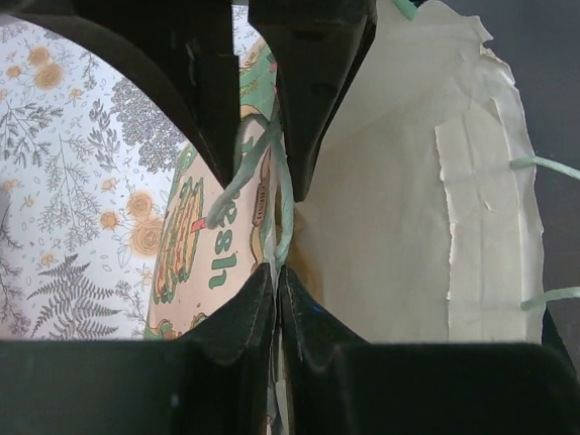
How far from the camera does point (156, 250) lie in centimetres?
42.4

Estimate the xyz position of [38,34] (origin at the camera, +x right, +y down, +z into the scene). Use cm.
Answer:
(-35.0, -25.5, 54.3)

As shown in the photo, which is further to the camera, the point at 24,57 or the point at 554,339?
the point at 24,57

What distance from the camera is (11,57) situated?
0.535m

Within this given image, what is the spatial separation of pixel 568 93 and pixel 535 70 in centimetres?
4.4

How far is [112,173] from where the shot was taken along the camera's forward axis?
462 mm

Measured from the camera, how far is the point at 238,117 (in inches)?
6.02

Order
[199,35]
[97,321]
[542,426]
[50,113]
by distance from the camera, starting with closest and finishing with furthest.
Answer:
[542,426], [199,35], [97,321], [50,113]

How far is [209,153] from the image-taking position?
0.149m

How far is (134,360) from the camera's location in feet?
0.105

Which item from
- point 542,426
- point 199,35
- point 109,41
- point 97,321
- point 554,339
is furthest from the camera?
point 97,321

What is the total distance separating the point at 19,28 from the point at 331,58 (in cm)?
64.1

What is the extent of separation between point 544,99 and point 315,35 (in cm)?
45.7

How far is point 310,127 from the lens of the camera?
0.132 meters

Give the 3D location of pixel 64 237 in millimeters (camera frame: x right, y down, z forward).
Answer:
(-256, 23, 441)

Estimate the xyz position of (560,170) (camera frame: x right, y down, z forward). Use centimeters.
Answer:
(27.8, -4.9, 41.1)

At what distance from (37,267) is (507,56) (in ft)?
1.932

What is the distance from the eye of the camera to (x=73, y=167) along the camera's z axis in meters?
0.470

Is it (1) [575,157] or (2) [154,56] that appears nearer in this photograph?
(2) [154,56]

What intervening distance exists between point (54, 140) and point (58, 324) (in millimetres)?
227

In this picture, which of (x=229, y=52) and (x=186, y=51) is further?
(x=229, y=52)

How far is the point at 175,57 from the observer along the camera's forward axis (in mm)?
113

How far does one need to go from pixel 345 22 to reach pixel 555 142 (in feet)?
1.447
